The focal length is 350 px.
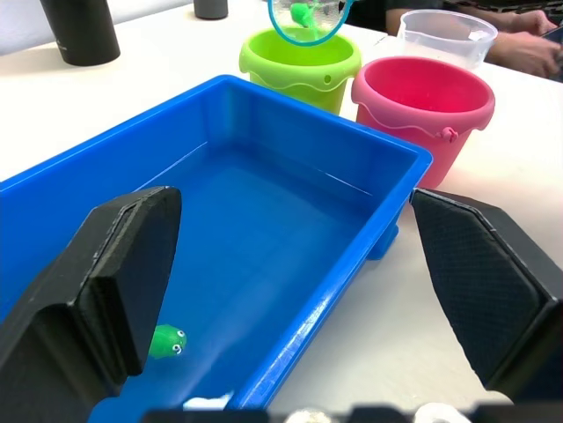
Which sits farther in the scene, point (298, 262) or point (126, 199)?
point (298, 262)

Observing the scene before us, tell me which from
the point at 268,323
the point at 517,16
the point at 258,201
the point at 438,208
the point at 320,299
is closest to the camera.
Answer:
the point at 438,208

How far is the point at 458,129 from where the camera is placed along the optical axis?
254 millimetres

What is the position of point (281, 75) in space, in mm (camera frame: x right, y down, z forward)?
(0, -113, 289)

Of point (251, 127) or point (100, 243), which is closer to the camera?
point (100, 243)

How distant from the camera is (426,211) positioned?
93mm

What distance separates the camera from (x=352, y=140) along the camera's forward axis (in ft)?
0.845

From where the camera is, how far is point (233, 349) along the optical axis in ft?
0.641

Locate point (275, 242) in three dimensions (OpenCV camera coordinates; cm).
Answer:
(-0.4, 2.4, 25.4)

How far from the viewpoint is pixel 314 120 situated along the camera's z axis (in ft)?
0.881

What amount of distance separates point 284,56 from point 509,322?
34.2cm

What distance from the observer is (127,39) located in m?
0.566

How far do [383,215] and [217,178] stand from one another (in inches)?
6.41

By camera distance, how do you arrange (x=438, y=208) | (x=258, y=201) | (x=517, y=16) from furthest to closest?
(x=517, y=16) > (x=258, y=201) > (x=438, y=208)

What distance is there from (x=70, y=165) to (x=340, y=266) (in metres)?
0.182

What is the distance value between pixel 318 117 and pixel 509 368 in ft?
0.740

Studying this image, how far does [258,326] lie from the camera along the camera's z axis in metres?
0.206

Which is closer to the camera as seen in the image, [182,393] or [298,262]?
[182,393]

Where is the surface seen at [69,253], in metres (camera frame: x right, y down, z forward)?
(-0.038, 0.008, 0.061)

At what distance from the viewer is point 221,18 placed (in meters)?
0.672

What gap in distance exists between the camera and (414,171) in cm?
22.0

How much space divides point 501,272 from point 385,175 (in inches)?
7.84

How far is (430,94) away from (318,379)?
273 mm
